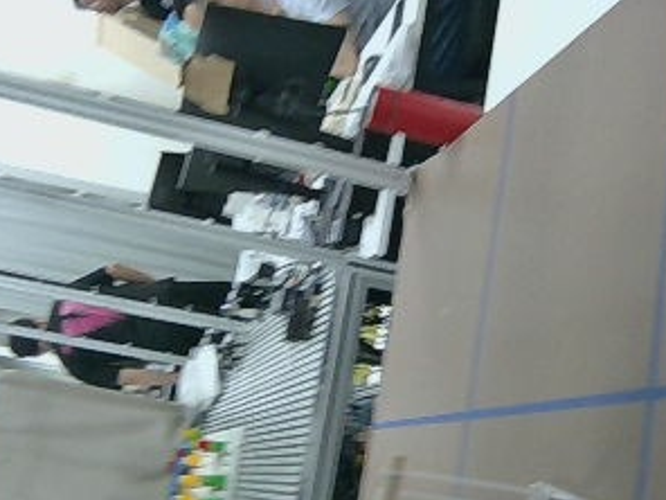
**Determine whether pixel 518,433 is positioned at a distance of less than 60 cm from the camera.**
no

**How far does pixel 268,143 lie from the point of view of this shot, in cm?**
About 156 cm from the camera.

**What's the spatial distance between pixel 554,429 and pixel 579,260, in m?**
I'd say 0.16 m.

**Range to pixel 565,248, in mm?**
Roughly 1030 mm from the viewpoint.

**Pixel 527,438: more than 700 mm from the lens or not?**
yes

